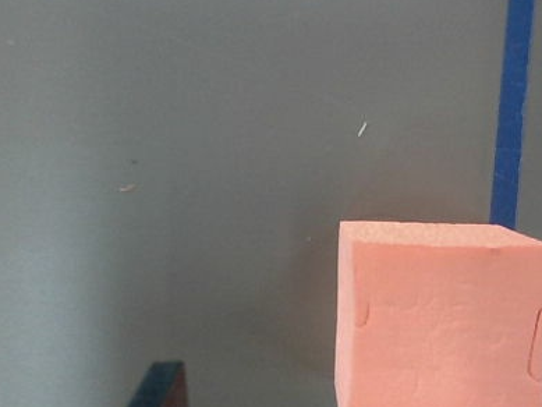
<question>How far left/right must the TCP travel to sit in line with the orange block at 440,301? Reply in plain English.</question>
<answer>The lateral offset of the orange block at 440,301 from the gripper fingertips is 1.9 centimeters to the right.</answer>
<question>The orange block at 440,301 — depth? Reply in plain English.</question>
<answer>Measured from the camera, the orange block at 440,301 is 18.8 centimeters away.</answer>
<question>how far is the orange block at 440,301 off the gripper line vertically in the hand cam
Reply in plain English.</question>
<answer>Relative to where the jaws point in the wrist view, the orange block at 440,301 is 1.0 centimeters up.</answer>
